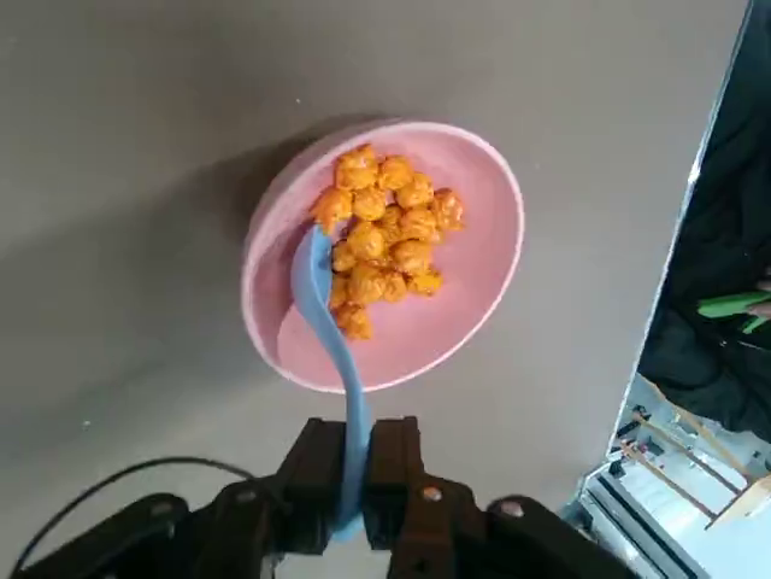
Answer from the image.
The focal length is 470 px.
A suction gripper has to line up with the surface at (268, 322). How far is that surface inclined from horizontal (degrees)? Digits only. 67
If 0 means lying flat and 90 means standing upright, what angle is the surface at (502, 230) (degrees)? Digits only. 78
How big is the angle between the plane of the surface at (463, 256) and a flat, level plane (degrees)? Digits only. 61
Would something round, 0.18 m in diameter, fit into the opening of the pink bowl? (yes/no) no
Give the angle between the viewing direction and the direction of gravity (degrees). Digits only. 44
